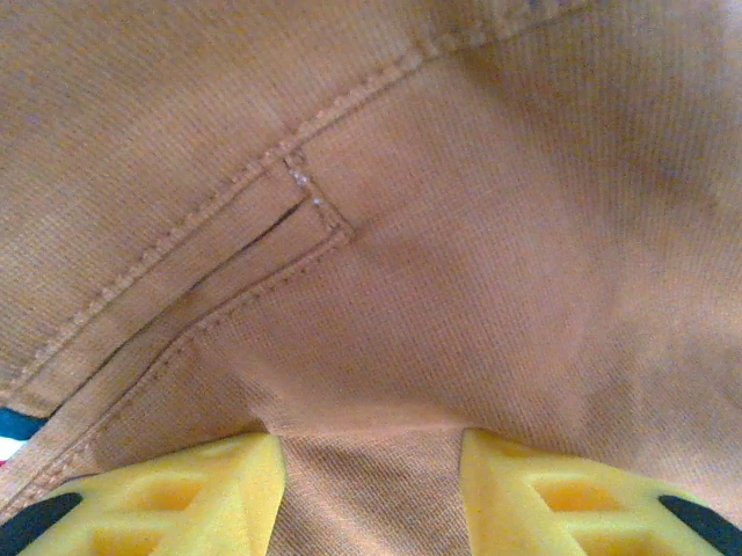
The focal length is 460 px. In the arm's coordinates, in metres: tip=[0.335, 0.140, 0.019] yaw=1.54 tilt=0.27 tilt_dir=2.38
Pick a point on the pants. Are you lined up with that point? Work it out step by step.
Pants: at (464, 233)
Spot straight below the gripper: (367, 448)
Error right in the image ≈ 0.012 m
Error up in the image ≈ 0.046 m
Image right, in the arm's axes = (cos(yaw), sin(yaw)) = (cos(1.54), sin(1.54)) = (0.031, 1.000)
Image up, in the arm's axes = (-sin(yaw), cos(yaw)) = (-1.000, 0.031)
Move = error right × image right + error up × image up = 0.012 × (0.031, 1.000) + 0.046 × (-1.000, 0.031) = (-0.046, 0.013) m
Goal = tip + move = (0.335, 0.140) + (-0.046, 0.013) = (0.289, 0.153) m
Length of the move = √((-0.046)² + 0.013²) = 0.048 m
Lined up (within 0.02 m)? 0.048 ≥ 0.02, so no
